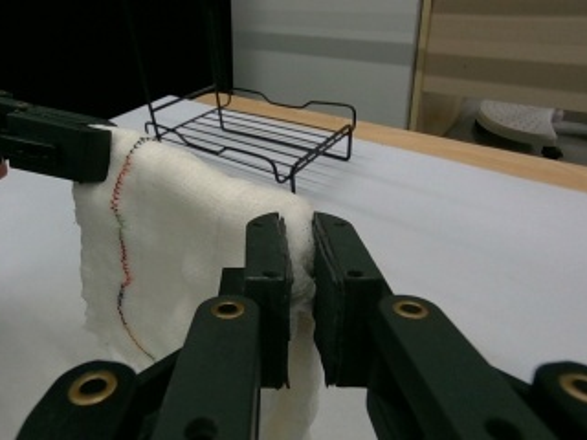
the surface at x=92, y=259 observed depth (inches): 7.2
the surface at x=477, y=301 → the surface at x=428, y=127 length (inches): 59.6
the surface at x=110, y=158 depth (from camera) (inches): 6.3
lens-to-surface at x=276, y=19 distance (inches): 64.3
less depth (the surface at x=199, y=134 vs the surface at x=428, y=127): surface at x=199, y=134
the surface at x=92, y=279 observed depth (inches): 7.3
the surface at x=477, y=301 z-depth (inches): 11.0
